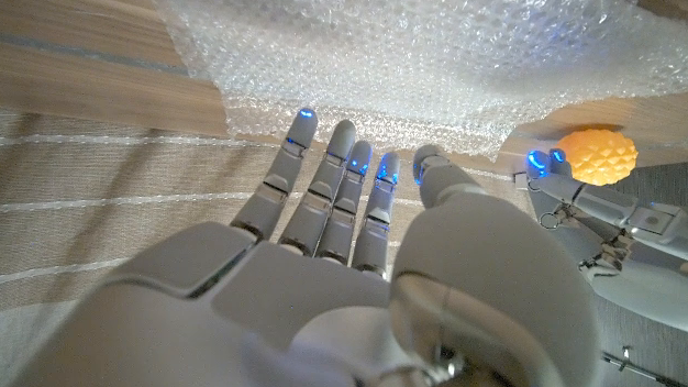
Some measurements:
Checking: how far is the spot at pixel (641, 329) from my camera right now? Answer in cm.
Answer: 136.3 centimetres
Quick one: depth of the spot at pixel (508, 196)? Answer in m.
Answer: 0.780 metres
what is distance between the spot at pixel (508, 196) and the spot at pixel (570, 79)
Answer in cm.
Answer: 63.3 centimetres
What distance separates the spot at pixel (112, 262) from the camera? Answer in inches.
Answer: 18.6 inches
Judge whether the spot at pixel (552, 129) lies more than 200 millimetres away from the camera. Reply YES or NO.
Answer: YES
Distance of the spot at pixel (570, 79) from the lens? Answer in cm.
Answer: 24.0 centimetres
